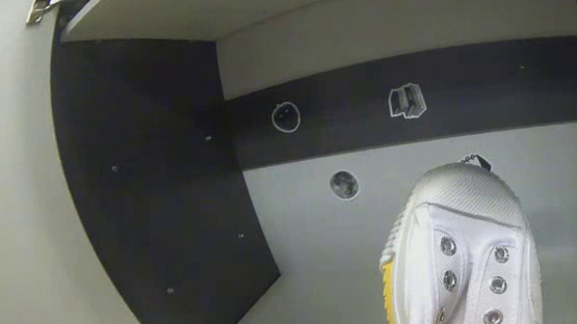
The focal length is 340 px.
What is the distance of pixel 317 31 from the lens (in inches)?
15.55

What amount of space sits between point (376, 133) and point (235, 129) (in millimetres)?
208

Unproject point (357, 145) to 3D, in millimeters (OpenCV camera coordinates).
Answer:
(84, -23, 405)

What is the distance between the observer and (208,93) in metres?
0.46

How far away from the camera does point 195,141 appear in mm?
427

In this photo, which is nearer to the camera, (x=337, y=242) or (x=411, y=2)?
(x=411, y=2)

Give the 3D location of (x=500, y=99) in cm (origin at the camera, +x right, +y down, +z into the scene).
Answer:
(22.7, -8.7, 30.9)

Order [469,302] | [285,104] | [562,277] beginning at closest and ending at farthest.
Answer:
[469,302]
[562,277]
[285,104]

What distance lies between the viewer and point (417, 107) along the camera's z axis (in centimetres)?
35.9

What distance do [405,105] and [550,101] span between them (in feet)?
0.56

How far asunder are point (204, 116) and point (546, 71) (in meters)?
0.43

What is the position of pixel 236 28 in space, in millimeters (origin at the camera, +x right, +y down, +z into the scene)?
(-89, -209, 439)

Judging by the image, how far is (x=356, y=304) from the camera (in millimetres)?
372

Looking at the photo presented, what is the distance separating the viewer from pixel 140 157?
0.34 m

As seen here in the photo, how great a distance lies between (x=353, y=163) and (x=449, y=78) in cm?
16.6

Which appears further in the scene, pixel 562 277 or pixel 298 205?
pixel 298 205

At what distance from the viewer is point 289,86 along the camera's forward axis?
1.410ft

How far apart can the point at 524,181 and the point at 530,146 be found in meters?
0.05

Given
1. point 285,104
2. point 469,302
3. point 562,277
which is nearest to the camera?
point 469,302

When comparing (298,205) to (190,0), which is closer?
(190,0)

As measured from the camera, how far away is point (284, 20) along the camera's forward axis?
413mm

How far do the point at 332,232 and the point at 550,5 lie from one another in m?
0.44

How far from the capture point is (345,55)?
1.264 feet
